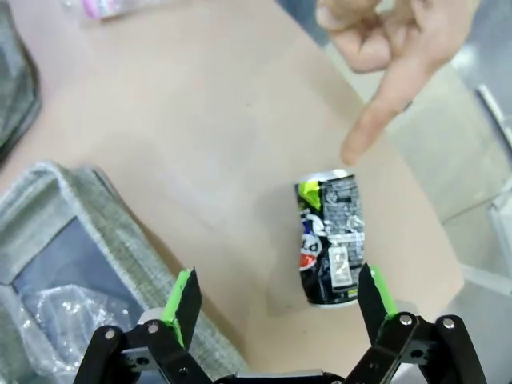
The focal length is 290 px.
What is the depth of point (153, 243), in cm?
26.4
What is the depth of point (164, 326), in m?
0.096
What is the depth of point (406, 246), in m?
0.270
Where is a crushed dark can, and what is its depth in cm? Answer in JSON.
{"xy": [328, 195], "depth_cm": 22.4}
